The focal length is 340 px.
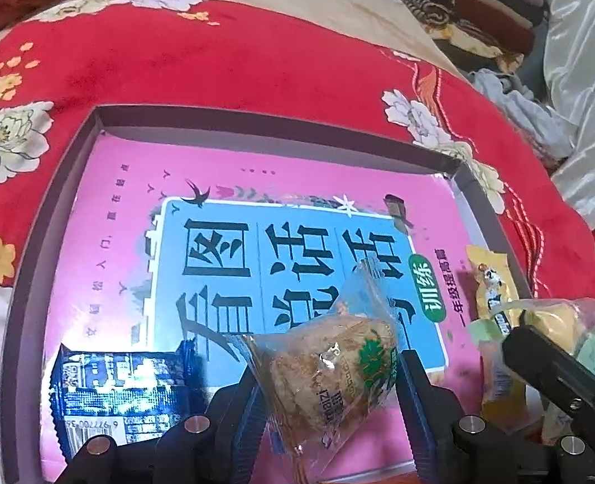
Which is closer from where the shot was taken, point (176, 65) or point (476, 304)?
point (476, 304)

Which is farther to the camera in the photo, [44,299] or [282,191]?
[282,191]

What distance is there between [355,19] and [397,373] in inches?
28.94

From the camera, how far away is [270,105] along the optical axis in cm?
29.6

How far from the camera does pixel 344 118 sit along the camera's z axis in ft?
1.049

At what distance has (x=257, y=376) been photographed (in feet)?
0.298

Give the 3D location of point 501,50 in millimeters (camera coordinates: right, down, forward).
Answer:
(974, -994, 1308)

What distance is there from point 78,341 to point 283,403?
0.116 metres

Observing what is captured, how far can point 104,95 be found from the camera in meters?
0.245

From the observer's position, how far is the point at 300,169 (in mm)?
248

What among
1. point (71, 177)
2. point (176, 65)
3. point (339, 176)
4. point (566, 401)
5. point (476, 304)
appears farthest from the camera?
point (176, 65)

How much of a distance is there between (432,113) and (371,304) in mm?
379

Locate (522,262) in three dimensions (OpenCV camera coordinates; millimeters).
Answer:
(185, 15, 242)

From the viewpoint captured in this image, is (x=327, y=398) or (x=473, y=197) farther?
(x=473, y=197)

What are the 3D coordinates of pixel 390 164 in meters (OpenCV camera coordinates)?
(0.075, -0.065, 0.272)

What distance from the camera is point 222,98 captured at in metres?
0.283

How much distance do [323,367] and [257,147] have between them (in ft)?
0.619

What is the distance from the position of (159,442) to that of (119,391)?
0.194 ft

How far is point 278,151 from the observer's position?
24.9 cm

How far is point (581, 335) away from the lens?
10.6cm

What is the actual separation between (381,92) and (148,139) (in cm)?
28.3

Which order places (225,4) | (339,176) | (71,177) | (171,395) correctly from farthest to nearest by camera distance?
(225,4) > (339,176) > (71,177) > (171,395)

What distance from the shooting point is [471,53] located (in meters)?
1.294
